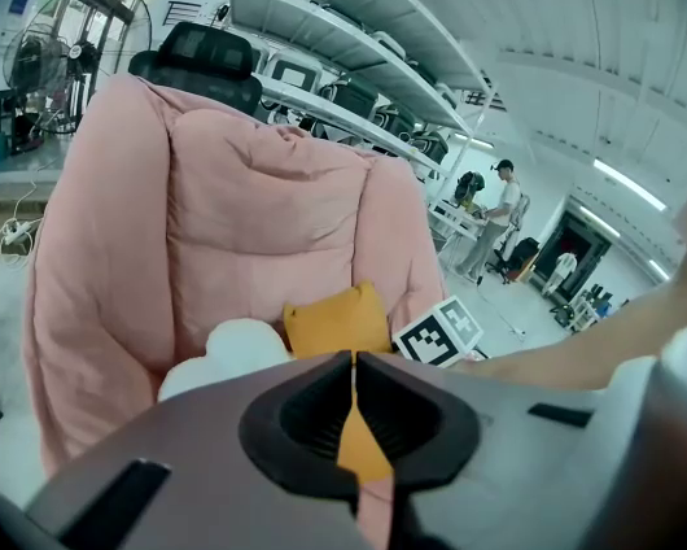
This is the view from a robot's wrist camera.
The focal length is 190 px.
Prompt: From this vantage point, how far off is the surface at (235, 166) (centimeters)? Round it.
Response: 24 cm

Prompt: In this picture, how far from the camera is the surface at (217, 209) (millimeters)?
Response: 250 mm

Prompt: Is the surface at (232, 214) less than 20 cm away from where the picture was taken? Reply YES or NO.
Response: NO

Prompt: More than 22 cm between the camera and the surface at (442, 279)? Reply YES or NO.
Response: YES

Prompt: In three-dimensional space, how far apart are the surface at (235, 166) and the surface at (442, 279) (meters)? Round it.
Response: 0.46 m

